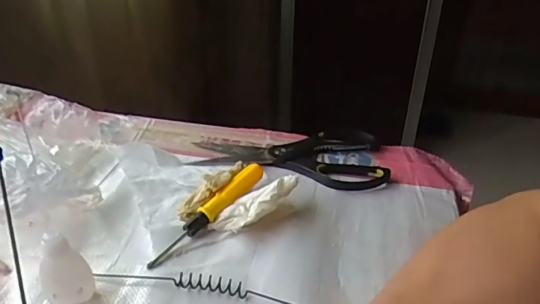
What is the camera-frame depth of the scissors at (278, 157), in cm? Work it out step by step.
Edges: (192, 144), (379, 144)
True size across the line of sight ≈ 21.4 cm
Apparent size = 379 − 192 = 187 px
Focal length ≈ 450 px
Depth = focal length × true size / apparent size = 450 × 21.4 / 187 = 51.5 cm
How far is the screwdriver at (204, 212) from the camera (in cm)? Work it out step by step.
Edges: (147, 265), (263, 168)
True size across the line of sight ≈ 13.9 cm
Apparent size = √((263 − 147)² + (265 − 168)²) = 151 px
Depth = focal length × true size / apparent size = 450 × 13.9 / 151 = 41.4 cm
